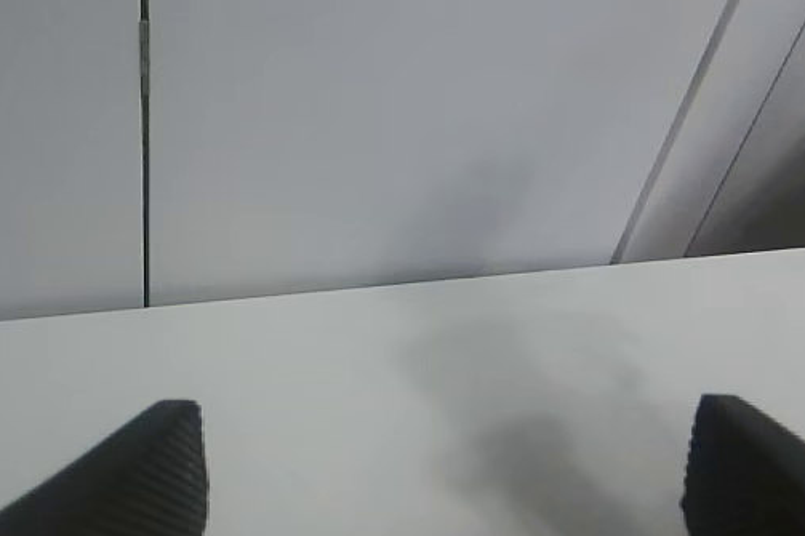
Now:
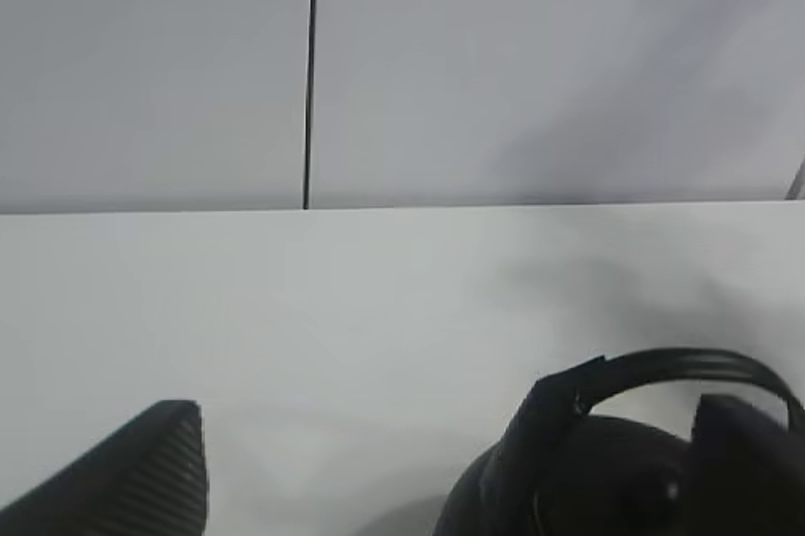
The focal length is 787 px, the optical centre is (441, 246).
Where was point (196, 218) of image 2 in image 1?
[31, 327]
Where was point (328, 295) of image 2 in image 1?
hidden
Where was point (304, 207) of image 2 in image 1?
[146, 305]
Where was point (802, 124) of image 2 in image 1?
[621, 198]
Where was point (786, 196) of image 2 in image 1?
[610, 260]
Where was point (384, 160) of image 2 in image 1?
[230, 256]
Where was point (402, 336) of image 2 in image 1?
[250, 449]
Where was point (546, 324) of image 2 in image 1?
[391, 420]
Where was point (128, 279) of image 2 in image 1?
out of view
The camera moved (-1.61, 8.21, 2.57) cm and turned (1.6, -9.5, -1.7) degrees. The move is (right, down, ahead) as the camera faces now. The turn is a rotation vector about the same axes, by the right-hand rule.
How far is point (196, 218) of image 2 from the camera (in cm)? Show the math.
Same point in image 1: (31, 327)
Lens distortion: small
Corrected for the turn = (31, 327) rotated by (-1.6, 9.5, 1.7) degrees = (182, 333)
Parallax in y = 333 - 218 = 115 px
Pixels from centre = 333 - 246 = 87 px
Depth = (focal length · move down - pixels from centre · move ahead) / parallax = (787 · 8.21 - 87 · 2.57) / 115 = (6461.27 - 223.59) / 115 = 6237.68 / 115 = 54.2 cm
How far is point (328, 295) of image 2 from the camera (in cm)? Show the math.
Same point in image 1: hidden, so can't triangulate
Estimated depth ≈ 49.2 cm
